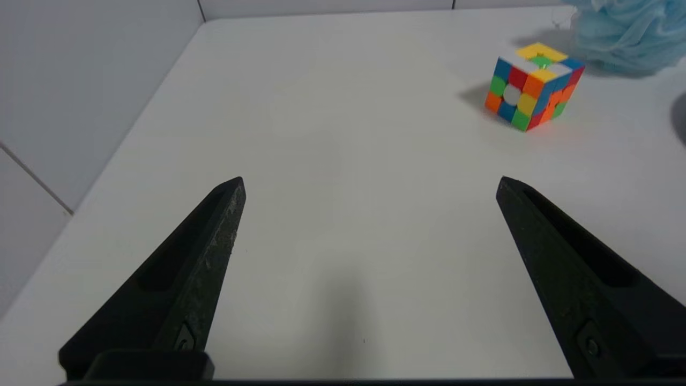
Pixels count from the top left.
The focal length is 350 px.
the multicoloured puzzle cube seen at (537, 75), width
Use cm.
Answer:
I'd estimate 7.7 cm.
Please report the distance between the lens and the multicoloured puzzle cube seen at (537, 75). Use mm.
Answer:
Estimated at 299 mm.
